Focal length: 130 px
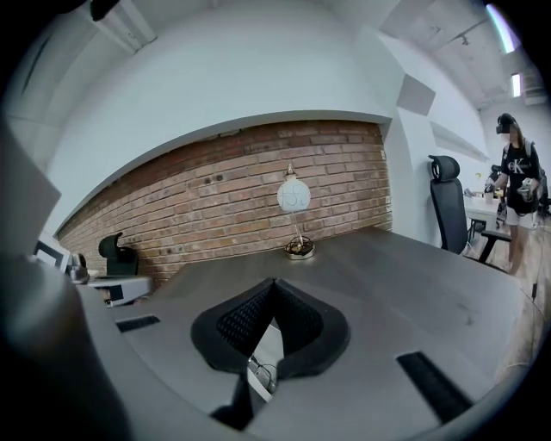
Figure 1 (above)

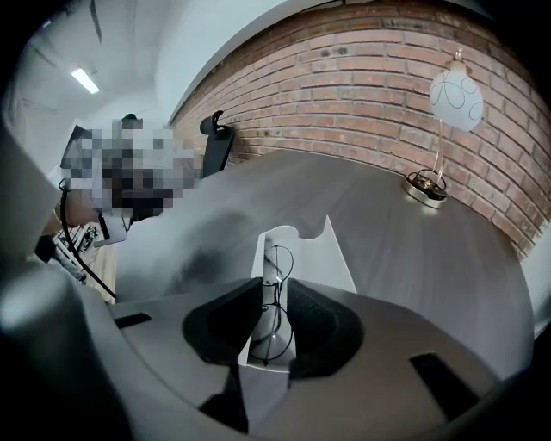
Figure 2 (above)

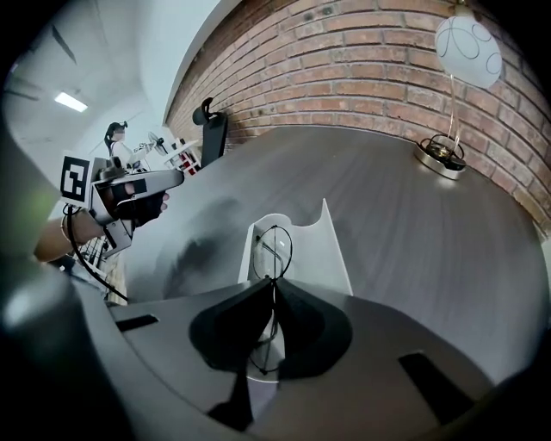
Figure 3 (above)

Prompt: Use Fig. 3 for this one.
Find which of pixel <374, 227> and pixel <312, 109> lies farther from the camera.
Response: pixel <312, 109>

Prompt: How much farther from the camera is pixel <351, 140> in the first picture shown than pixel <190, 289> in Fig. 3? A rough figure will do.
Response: 50 centimeters

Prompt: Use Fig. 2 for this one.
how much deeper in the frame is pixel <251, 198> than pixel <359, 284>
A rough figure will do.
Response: 17 centimeters

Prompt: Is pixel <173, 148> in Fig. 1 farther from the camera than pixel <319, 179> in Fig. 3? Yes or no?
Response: yes

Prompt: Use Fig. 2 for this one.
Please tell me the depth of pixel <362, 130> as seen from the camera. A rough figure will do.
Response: 38 centimeters

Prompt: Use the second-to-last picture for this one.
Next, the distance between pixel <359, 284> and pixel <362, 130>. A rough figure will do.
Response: 53 centimeters

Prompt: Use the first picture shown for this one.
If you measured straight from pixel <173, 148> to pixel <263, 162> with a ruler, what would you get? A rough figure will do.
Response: 51 centimeters

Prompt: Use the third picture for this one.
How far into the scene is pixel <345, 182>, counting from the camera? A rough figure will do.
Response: 21 centimeters

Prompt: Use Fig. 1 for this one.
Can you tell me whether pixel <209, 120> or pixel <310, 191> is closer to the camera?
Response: pixel <209, 120>

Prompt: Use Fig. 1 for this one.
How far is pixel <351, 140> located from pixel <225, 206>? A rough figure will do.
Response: 83 centimeters

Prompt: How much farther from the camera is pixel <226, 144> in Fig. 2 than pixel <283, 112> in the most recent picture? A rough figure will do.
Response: 24 centimeters

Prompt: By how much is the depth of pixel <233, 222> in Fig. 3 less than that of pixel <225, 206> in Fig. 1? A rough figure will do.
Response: 46 centimeters

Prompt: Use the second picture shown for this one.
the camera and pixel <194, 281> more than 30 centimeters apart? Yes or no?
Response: no

